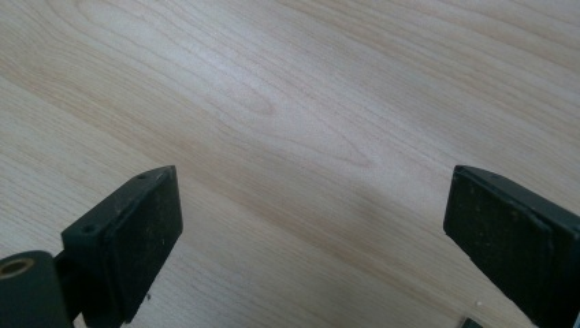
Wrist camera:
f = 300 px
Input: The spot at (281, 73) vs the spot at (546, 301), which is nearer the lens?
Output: The spot at (546, 301)
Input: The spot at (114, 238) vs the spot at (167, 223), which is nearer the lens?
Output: The spot at (114, 238)
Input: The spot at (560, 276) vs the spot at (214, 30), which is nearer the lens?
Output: The spot at (560, 276)
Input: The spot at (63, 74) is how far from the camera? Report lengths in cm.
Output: 13.3 cm
